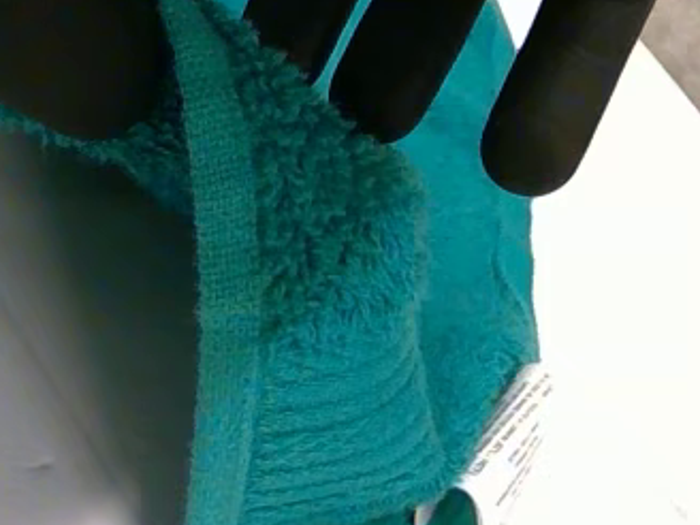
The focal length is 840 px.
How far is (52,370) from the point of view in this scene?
14.5 centimetres

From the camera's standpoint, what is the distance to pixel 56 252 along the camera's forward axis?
0.158 metres

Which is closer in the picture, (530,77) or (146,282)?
(530,77)

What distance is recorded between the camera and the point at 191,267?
0.591ft

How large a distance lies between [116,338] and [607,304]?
0.206 m

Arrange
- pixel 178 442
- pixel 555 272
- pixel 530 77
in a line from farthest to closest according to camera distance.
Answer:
1. pixel 555 272
2. pixel 178 442
3. pixel 530 77

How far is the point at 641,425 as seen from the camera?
0.927 feet

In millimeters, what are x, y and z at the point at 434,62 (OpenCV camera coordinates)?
(13, -31, 132)

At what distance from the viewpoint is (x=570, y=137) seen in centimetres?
12.2

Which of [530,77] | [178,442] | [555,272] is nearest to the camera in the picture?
[530,77]

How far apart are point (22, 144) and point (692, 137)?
1.540 feet

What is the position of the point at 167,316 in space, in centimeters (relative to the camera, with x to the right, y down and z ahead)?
(-3.7, 1.1, 16.9)

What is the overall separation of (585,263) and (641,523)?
9.9cm

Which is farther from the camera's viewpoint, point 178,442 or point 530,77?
point 178,442

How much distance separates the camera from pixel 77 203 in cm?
16.6

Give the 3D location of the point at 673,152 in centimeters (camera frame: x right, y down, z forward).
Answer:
(18.1, -6.3, 48.6)

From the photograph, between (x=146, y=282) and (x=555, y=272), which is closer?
(x=146, y=282)

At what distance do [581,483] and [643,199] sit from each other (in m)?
0.197

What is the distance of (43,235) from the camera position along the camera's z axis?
157 mm

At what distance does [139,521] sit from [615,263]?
0.796ft

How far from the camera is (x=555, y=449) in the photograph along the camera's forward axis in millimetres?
244

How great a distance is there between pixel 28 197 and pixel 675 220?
0.336 m

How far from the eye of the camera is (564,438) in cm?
24.9
